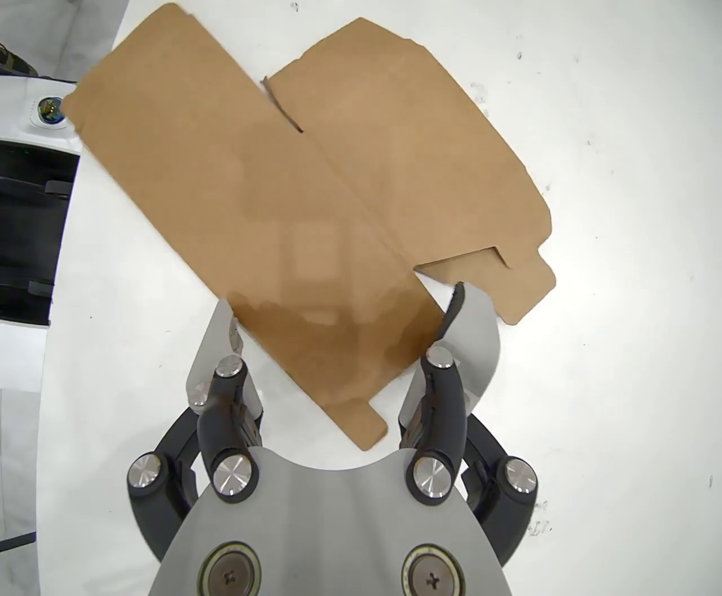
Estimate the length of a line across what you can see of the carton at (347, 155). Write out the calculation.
Actual size ≈ 16.6 cm
Opposite edges: (204, 283), (444, 69)
Apparent size = sqrt((444 - 204)^2 + (283 - 69)^2) = 322 px
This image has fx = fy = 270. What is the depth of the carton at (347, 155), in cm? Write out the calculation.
Depth = focal length * actual size / apparent size = 270 * 16.6 / 322 = 13.9 cm
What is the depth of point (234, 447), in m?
0.067
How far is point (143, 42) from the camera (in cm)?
12.5
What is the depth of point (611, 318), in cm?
15.2
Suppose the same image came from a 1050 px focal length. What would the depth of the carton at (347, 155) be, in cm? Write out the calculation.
Depth = focal length * actual size / apparent size = 1050 * 16.6 / 322 = 54.1 cm
